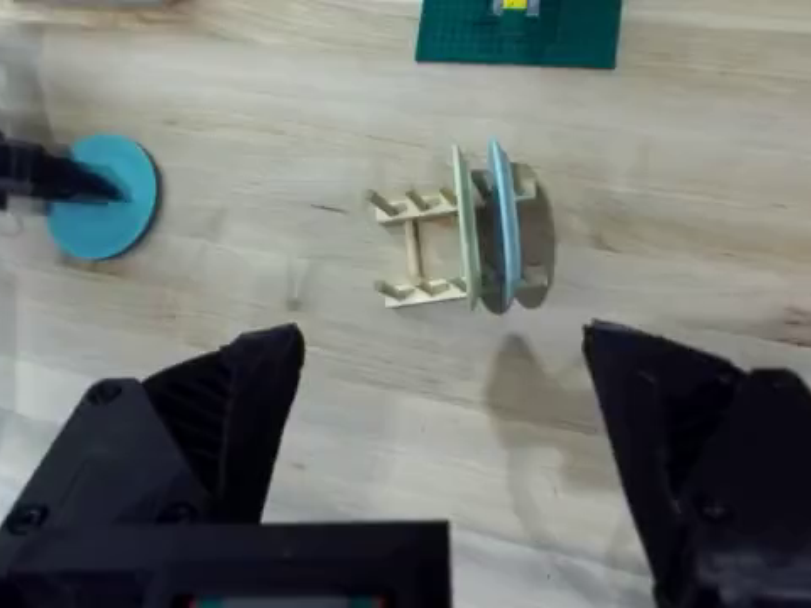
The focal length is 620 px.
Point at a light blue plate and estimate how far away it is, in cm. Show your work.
Position in the image: (97, 228)
Edges: (84, 256), (129, 138)
Size in pixels = √((129 − 84)² + (256 − 138)²) = 126 px
Actual size ≈ 11.4 cm
Distance = focal length × actual size ÷ size in pixels = 620 × 11.4 ÷ 126 = 56.1 cm
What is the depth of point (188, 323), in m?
0.531
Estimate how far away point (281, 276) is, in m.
0.517
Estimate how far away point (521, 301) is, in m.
0.473
